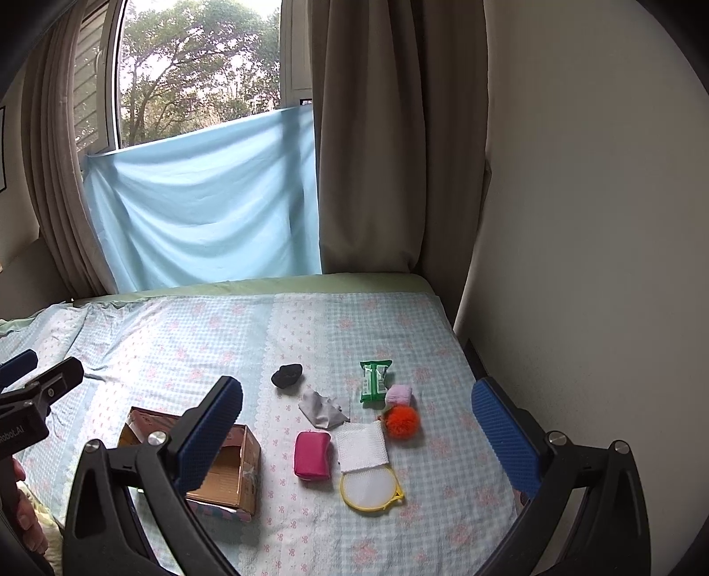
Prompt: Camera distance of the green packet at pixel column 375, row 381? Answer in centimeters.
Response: 55.0

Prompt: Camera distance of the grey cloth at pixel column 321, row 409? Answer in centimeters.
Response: 53.0

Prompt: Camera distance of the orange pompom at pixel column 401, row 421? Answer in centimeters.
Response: 46.2

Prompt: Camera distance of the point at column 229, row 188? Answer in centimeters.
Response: 90.3

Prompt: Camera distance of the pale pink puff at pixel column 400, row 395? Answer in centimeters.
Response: 50.3

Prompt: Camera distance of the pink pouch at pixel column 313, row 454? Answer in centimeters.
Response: 41.5

